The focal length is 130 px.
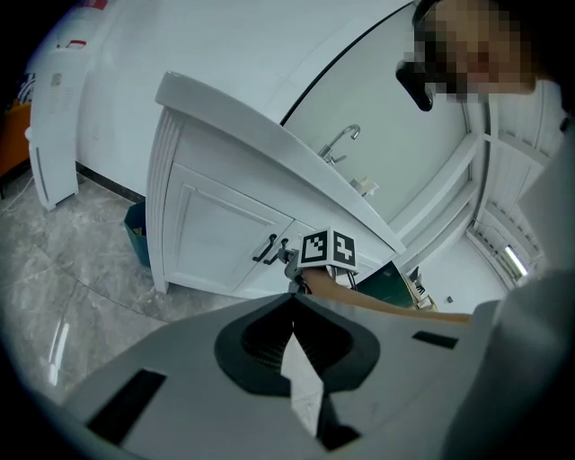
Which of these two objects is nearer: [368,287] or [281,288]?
[281,288]

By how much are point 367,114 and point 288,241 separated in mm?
959

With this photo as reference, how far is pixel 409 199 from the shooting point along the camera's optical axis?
1223 millimetres

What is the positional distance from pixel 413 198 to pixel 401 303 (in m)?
1.183

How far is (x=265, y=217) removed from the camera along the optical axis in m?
0.312

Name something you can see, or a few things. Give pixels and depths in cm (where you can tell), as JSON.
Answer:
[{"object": "cabinet", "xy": [216, 243], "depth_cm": 33.6}, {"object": "blue bin", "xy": [136, 235]}, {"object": "faucet", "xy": [327, 150], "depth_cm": 60.5}]

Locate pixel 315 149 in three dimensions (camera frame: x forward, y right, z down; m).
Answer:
(0.775, 0.157, -0.498)

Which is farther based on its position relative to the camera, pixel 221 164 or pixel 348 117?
pixel 348 117

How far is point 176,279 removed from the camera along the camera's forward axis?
1.326ft

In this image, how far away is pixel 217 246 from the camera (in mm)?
347

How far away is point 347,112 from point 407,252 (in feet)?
7.492

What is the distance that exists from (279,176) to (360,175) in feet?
3.100

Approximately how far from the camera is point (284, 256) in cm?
30.9

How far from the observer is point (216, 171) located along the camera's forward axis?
21.8 cm

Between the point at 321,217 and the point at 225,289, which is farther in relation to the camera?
the point at 225,289

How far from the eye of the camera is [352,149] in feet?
2.625

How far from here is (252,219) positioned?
1.014 ft

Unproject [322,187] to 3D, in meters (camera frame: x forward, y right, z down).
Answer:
(0.250, 0.060, -0.079)
